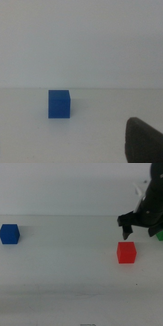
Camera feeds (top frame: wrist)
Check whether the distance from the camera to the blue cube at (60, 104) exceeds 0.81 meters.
no
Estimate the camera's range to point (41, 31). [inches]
22.8 inches
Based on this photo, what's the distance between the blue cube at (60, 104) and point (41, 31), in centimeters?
22.4 centimeters
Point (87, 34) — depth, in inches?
23.4 inches
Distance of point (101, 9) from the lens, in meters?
0.572 meters
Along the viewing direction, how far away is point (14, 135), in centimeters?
42.9 centimeters
